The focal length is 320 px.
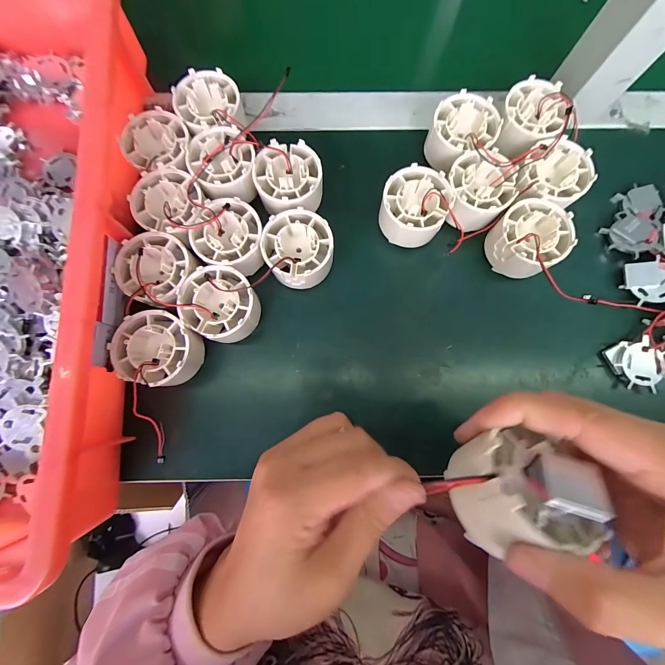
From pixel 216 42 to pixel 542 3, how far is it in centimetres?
90.1

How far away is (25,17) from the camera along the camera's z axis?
0.884 ft

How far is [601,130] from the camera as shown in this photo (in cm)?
29.8

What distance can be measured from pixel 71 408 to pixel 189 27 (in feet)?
4.11

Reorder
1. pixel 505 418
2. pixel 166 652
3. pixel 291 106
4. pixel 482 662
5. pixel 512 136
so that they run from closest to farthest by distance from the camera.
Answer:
pixel 505 418 < pixel 166 652 < pixel 482 662 < pixel 512 136 < pixel 291 106

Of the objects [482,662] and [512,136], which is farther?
[512,136]

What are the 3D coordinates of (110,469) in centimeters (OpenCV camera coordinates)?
(-15.2, 9.4, 21.5)

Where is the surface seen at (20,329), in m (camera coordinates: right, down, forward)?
(-0.231, -0.003, 0.234)

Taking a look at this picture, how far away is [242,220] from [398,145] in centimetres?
16.6

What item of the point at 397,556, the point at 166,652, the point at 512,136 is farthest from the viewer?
the point at 397,556

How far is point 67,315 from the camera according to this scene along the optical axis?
176 millimetres

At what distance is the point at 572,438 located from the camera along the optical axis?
12.4 centimetres

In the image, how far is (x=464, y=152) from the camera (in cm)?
24.1

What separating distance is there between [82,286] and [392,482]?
197 millimetres

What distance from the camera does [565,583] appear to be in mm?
105

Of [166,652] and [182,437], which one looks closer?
[166,652]

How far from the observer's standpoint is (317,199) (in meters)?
0.25

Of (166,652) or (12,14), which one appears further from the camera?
(12,14)

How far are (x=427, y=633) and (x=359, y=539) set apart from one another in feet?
0.50

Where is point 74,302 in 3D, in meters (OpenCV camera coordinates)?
(-0.145, -0.017, 0.178)

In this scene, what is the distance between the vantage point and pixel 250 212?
0.767 feet

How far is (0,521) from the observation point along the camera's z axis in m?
0.23

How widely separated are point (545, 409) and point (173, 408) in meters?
0.23
